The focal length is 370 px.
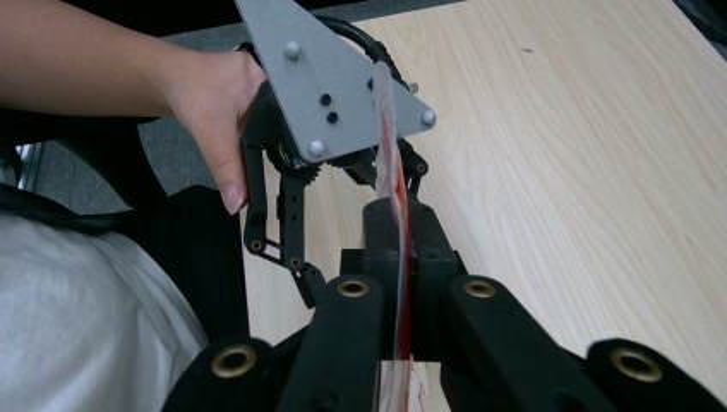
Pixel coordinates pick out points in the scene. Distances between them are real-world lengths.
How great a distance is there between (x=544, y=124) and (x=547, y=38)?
137mm

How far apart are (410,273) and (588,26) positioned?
0.542 meters

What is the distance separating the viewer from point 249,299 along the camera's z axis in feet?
1.159

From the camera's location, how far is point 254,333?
0.340 meters

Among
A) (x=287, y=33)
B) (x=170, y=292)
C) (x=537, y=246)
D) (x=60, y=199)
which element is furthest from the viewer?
(x=60, y=199)

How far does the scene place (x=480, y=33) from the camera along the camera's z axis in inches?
18.94

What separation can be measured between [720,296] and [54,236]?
0.602m

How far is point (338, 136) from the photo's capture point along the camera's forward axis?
0.515 ft

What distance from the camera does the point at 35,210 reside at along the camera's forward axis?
0.332m

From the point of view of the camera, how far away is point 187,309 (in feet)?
1.350

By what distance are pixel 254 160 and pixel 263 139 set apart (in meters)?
0.011

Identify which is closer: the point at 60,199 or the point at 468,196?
the point at 468,196

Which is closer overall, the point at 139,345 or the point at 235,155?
the point at 235,155

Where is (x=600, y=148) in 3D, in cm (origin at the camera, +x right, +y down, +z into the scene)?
(25.9, -6.2, 40.3)

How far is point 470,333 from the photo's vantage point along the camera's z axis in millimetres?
62

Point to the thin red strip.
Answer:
(388, 146)

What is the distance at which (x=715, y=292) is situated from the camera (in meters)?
0.335

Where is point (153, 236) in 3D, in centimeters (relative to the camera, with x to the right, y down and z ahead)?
(-25.4, 3.7, 45.0)
